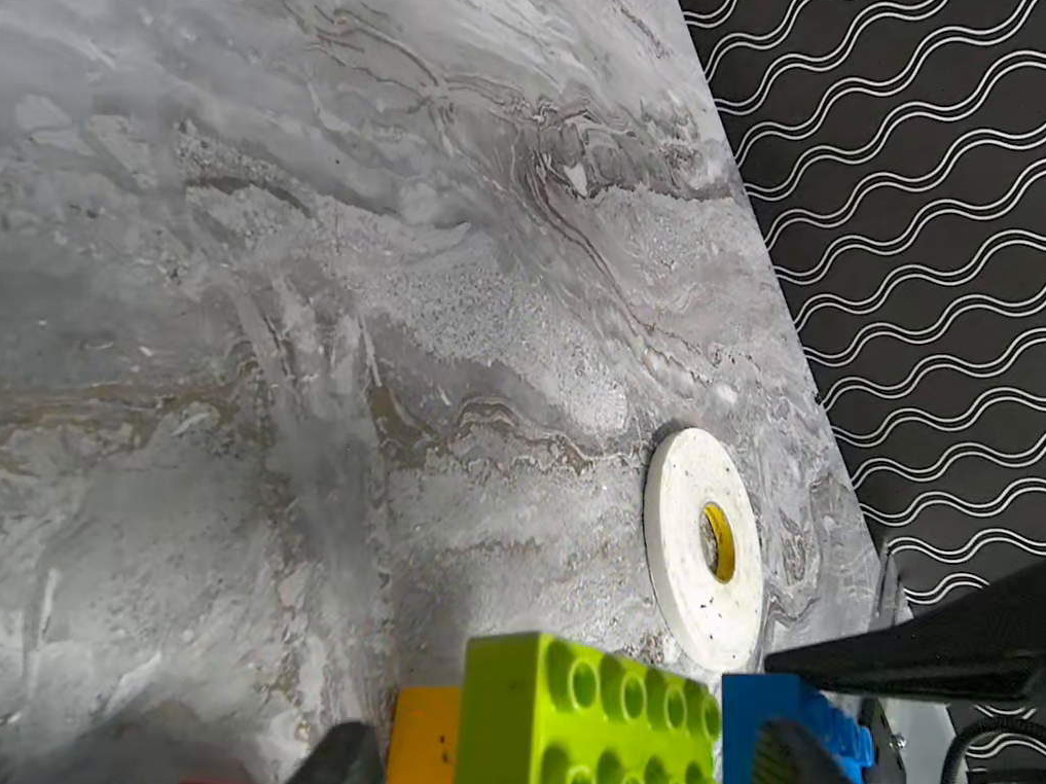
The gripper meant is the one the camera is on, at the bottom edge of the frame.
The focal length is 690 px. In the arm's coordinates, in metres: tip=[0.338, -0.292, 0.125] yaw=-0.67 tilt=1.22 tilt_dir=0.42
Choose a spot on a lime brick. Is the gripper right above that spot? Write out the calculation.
Lime brick: at (587, 751)
Spot straight below the gripper: (180, 772)
Offset right in the picture ≈ 0.028 m
Offset up in the picture ≈ 0.002 m
Picture right, in the arm's axes = (cos(yaw), sin(yaw)) = (cos(-0.67), sin(-0.67)) = (0.784, -0.621)
Picture up, in the arm's axes = (-sin(yaw), cos(yaw)) = (0.621, 0.784)
Move = offset right × picture right + offset up × picture up = 0.028 × (0.784, -0.621) + 0.002 × (0.621, 0.784) = (0.023, -0.016) m
Target = tip + move = (0.338, -0.292) + (0.023, -0.016) = (0.361, -0.308) m
Distance to move = √(0.023² + (-0.016)²) = 0.028 m
Lined up (within 0.02 m)? 0.028 ≥ 0.02, so no
